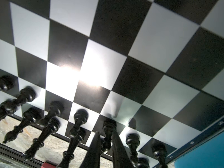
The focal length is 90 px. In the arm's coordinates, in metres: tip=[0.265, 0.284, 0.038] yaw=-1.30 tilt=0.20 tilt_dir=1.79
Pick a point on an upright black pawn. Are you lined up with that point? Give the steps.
Upright black pawn: pixel (108, 129)
Going straight down, the gripper lands at: (106, 130)
Offset right in the picture ≈ 0.002 m
Offset up in the picture ≈ 0.000 m
Picture right, in the arm's axes = (cos(yaw), sin(yaw)) = (cos(-1.30), sin(-1.30)) = (0.267, -0.964)
Picture up, in the arm's axes = (-sin(yaw), cos(yaw)) = (0.964, 0.267)
Move = offset right · picture right + offset up · picture up = 0.002 · (0.267, -0.964) + 0.000 · (0.964, 0.267) = (0.001, -0.002) m
Goal = tip + move = (0.265, 0.284) + (0.001, -0.002) = (0.266, 0.282) m
Length of the move = √(0.001² + (-0.002)²) = 0.002 m
Lined up (within 0.02 m)? 0.002 < 0.02, so yes
